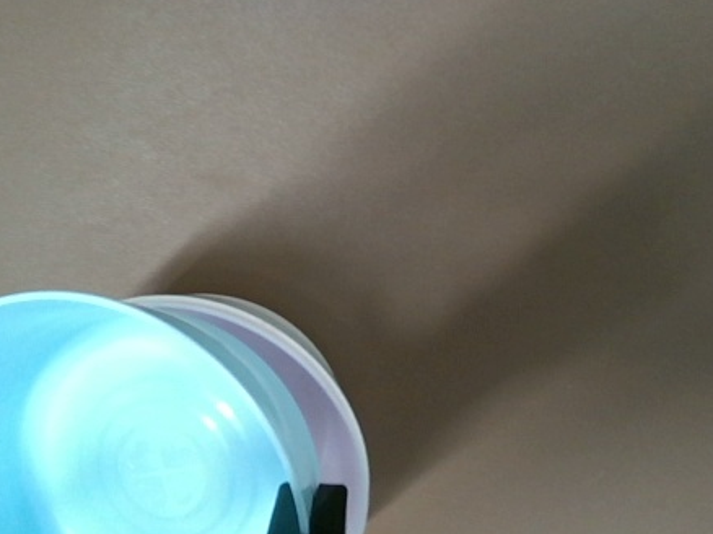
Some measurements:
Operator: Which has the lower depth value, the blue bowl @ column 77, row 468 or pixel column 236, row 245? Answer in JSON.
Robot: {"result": "blue bowl @ column 77, row 468"}
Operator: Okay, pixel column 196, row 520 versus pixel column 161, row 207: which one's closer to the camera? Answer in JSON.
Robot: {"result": "pixel column 196, row 520"}
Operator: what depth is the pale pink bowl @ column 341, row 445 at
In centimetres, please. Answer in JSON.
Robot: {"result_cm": 22.4}
